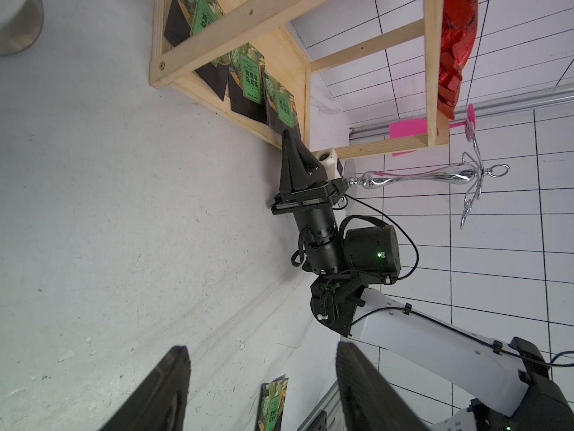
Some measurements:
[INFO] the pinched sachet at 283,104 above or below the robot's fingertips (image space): above
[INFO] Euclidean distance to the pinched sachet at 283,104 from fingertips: 0.36 meters
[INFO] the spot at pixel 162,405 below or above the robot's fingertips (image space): below
